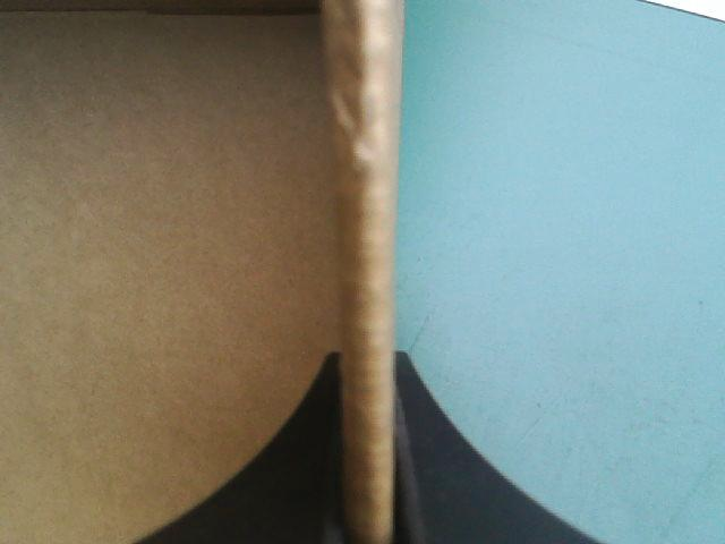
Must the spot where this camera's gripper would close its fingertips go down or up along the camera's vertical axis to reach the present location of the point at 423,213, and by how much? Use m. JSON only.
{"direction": "up", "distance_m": 0.053}

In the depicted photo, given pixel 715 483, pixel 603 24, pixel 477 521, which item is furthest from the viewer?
pixel 603 24

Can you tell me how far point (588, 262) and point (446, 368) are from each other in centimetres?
11.1

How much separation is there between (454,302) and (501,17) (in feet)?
0.720

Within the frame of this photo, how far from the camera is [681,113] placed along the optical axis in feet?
1.237

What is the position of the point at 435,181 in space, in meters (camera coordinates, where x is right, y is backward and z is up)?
(0.050, -0.376, 0.043)

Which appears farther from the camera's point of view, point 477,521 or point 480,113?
point 480,113

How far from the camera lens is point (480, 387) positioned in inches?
13.00

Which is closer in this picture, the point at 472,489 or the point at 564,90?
the point at 472,489

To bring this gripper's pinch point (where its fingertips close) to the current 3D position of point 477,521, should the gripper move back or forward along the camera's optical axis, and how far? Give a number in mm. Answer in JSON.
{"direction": "back", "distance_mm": 59}

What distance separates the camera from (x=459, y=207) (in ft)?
1.208

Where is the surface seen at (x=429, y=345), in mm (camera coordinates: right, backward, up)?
(42, -340, -60)

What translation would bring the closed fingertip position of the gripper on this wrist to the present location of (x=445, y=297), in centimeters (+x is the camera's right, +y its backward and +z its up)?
(5.1, -22.7, 0.0)

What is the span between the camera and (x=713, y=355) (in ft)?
1.070

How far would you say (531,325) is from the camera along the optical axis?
33.9cm

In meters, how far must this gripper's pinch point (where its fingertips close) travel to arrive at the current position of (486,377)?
0.226

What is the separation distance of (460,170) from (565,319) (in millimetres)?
117

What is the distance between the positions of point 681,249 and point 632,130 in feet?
0.280

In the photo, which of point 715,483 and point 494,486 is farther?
point 715,483

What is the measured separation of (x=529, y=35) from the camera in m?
0.408

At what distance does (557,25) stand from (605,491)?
311 mm

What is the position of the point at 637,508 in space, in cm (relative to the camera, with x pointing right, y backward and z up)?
(14.8, -30.4, -14.1)

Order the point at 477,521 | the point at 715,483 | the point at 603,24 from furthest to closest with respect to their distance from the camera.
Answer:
the point at 603,24
the point at 715,483
the point at 477,521

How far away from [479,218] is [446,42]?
14.1cm

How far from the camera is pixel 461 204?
0.369 m

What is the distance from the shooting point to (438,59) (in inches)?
16.11

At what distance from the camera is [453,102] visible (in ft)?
1.299
